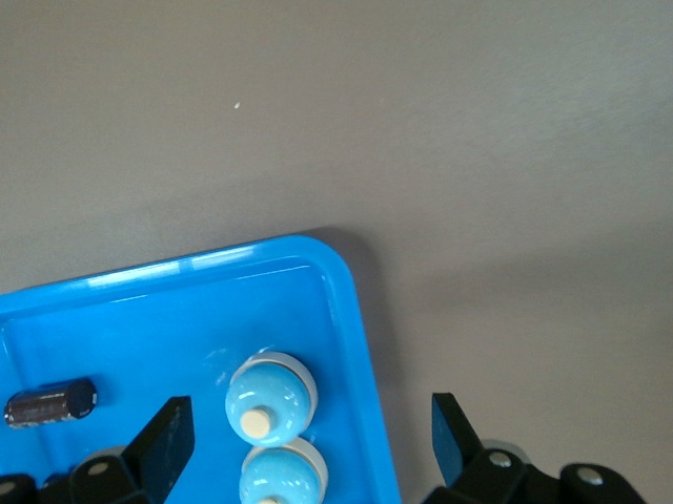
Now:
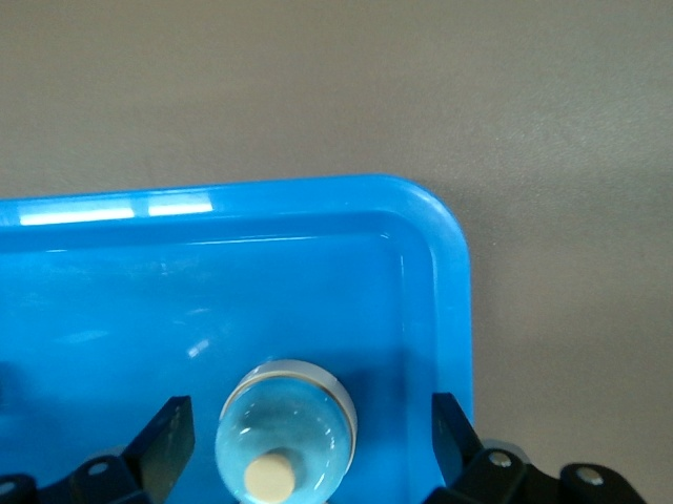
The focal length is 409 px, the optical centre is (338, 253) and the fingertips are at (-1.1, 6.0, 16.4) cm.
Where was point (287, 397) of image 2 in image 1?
[265, 375]
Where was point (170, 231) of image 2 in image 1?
[183, 281]
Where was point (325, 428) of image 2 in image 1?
[288, 391]
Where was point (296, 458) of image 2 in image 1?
[270, 410]
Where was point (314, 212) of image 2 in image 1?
[260, 262]
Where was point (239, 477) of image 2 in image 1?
[237, 422]
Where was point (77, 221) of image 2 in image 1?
[124, 283]
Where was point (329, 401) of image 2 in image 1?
[290, 375]
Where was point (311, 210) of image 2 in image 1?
[258, 261]
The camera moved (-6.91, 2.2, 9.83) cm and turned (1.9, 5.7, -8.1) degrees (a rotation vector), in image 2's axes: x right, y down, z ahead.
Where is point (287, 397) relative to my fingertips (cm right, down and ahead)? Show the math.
Same point in image 1: (265, 375)
Lens distortion: small
With the camera's turn undone = (265, 375) rotated by (-1.9, -5.7, 8.1) degrees = (203, 378)
Shift in x = 203 - 287 = -84 px
Pixels from centre = 203 - 338 = -135 px
Depth = (focal length · move right - pixels from centre · move ahead) / shift = (409 · (-6.91) - (-135) · 9.83) / (-84) = (-2826.19 - (-1327.05)) / (-84) = -1499.14 / (-84) = 17.8 cm
Right of the camera = (x - centre x) · depth / focal length = (287 - 338) · 17.8 / 409 = -2.2 cm
Down from the camera = (y - centre y) · depth / focal length = (397 - 253) · 17.8 / 409 = 6.3 cm
From the fingertips = (right, down, depth) - fingertips = (-2.2, 6.3, 17.8) - (-1.1, 6.0, 16.4) = (-1.1, 0.3, 1.4) cm
Is that point where the fingertips would close? maybe
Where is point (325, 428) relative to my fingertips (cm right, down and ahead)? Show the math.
Same point in image 1: (288, 391)
Lens distortion: small
With the camera's turn undone = (288, 391) rotated by (-1.9, -5.7, 8.1) degrees = (225, 398)
Shift in x = 225 - 325 = -100 px
Pixels from centre = 225 - 338 = -113 px
Depth = (focal length · move right - pixels from centre · move ahead) / shift = (409 · (-6.91) - (-113) · 9.83) / (-100) = (-2826.19 - (-1110.79)) / (-100) = -1715.4 / (-100) = 17.2 cm
Right of the camera = (x - centre x) · depth / focal length = (325 - 338) · 17.2 / 409 = -0.5 cm
Down from the camera = (y - centre y) · depth / focal length = (428 - 253) · 17.2 / 409 = 7.4 cm
From the fingertips = (right, down, depth) - fingertips = (-0.5, 7.4, 17.2) - (-1.1, 6.0, 16.4) = (0.6, 1.4, 0.8) cm
Is that point where the fingertips would close? maybe
